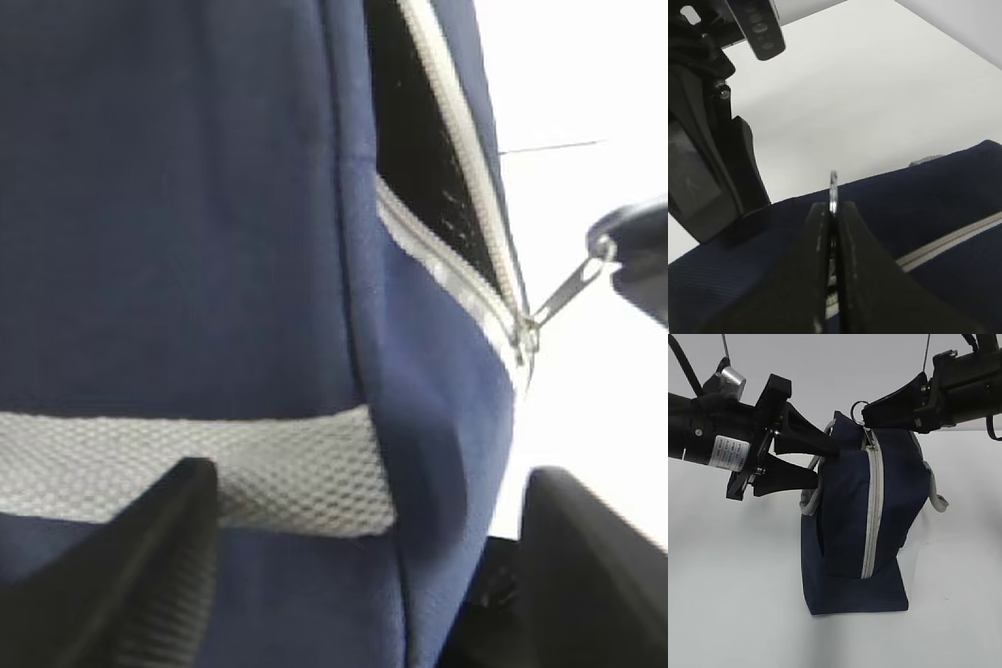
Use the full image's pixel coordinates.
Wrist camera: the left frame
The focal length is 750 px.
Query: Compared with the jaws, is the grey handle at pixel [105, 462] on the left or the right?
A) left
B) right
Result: A
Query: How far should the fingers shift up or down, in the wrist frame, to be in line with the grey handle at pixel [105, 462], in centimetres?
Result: 1.3cm up.
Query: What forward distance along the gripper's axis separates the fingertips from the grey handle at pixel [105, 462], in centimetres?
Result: 0.9cm.
